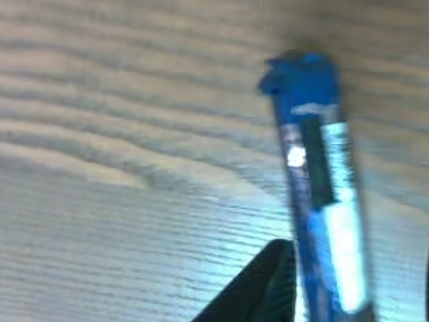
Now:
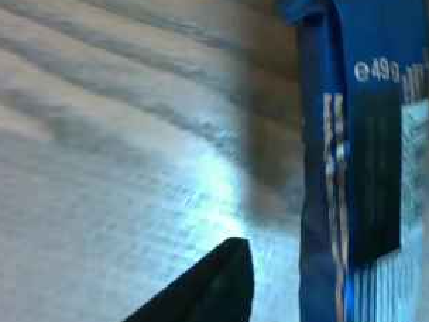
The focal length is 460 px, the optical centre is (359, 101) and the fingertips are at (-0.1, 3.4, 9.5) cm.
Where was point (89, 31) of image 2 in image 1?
[164, 121]
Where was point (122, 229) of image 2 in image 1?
[190, 235]
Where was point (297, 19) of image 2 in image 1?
[268, 92]
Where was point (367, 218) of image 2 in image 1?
[317, 183]
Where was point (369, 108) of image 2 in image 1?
[305, 126]
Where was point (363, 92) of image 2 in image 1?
[303, 120]
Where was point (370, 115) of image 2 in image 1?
[307, 129]
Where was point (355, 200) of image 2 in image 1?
[310, 177]
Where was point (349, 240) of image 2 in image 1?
[311, 201]
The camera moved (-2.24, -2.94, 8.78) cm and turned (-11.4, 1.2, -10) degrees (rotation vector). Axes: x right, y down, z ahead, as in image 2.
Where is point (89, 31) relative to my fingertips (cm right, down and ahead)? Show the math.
In image 1: (164, 121)
Lens distortion: small
Without the rotation = (164, 121) rotated by (11.4, -1.2, 10) degrees = (156, -7)
Parallax in x = 156 − 89 = 67 px
Pixels from centre = 156 − 359 = -203 px
Depth = (focal length × move right − pixels from centre × move ahead) / parallax = (460 × (-2.24) − (-203) × 8.78) / 67 = (-1030.4 − (-1782.34)) / 67 = 751.94 / 67 = 11.2 cm
Right of the camera = (x − centre x) × depth / focal length = (89 − 359) × 11.2 / 460 = -6.6 cm
Down from the camera = (y − centre y) × depth / focal length = (31 − 101) × 11.2 / 460 = -1.7 cm
Offset = (right, down, depth) − fingertips = (-6.6, -1.7, 11.2) − (-0.1, 3.4, 9.5) = (-6.5, -5.1, 1.7) cm
Between the fingers? no
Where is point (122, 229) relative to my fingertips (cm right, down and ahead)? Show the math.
In image 1: (190, 235)
Lens distortion: small
Without the rotation = (190, 235) rotated by (11.4, -1.2, 10) degrees = (172, 110)
Parallax in y = 110 − 229 = -119 px
Pixels from centre = 110 − 101 = 9 px
Depth = (focal length × move down − pixels from centre × move ahead) / parallax = (460 × (-2.94) − 9 × 8.78) / (-119) = (-1352.4 − 79.02) / (-119) = -1431.42 / (-119) = 12.0 cm
Right of the camera = (x − centre x) × depth / focal length = (122 − 359) × 12.0 / 460 = -6.2 cm
Down from the camera = (y − centre y) × depth / focal length = (229 − 101) × 12.0 / 460 = 3.3 cm
Offset = (right, down, depth) − fingertips = (-6.2, 3.3, 12.0) − (-0.1, 3.4, 9.5) = (-6.1, -0.1, 2.5) cm
Between the fingers? no
